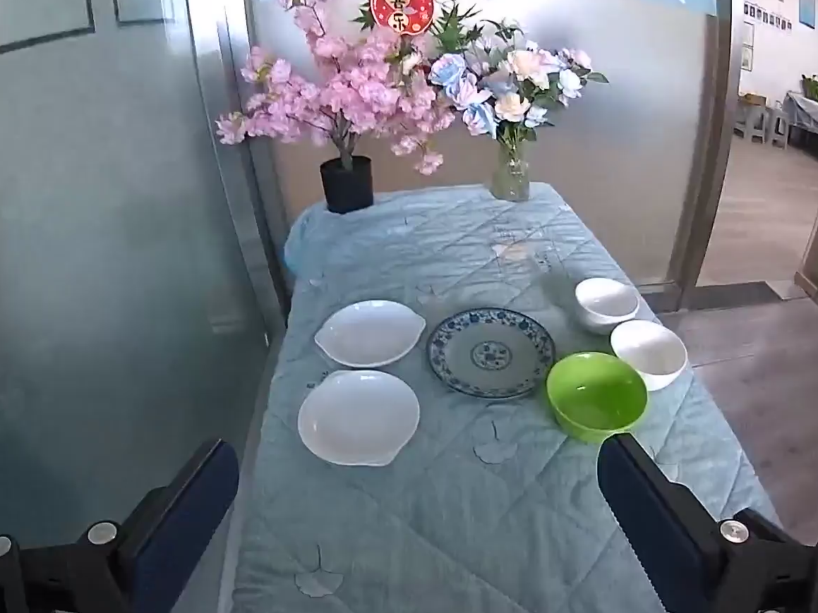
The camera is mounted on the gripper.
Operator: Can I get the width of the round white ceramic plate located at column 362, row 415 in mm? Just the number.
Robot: 147
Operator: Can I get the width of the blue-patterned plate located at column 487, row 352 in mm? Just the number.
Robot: 173
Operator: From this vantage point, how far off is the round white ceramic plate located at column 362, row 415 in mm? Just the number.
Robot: 514
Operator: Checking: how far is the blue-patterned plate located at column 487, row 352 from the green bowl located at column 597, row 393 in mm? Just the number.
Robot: 164
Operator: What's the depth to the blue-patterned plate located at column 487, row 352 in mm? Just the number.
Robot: 591
